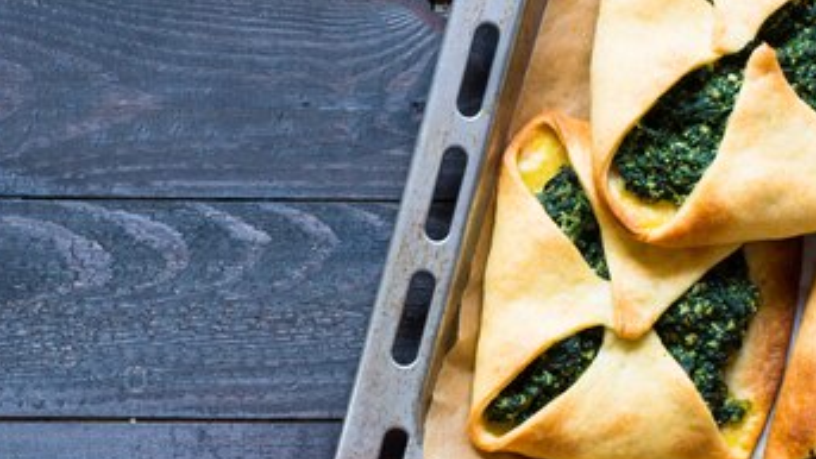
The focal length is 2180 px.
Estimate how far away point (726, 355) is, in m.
0.757
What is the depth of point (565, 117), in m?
0.756
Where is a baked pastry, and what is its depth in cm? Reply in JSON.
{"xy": [603, 357], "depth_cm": 74.8}
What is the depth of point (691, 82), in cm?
74.6
